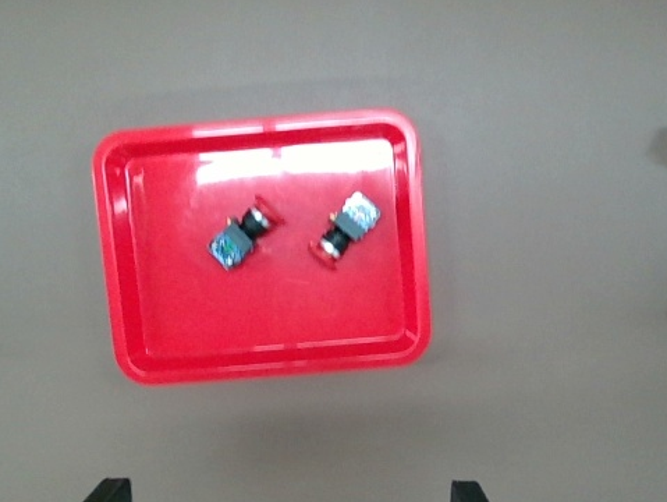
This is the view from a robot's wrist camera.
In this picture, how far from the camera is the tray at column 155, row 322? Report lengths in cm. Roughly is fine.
About 58 centimeters.
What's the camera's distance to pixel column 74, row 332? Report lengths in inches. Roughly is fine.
The depth is 23 inches.
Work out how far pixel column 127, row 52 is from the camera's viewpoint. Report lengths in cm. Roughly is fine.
Maybe 57 centimeters.
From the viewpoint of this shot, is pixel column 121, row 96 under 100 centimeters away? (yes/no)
yes
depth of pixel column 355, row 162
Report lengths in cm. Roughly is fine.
Close to 58 centimeters.
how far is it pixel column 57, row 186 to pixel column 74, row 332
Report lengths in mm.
They're about 158 millimeters apart.
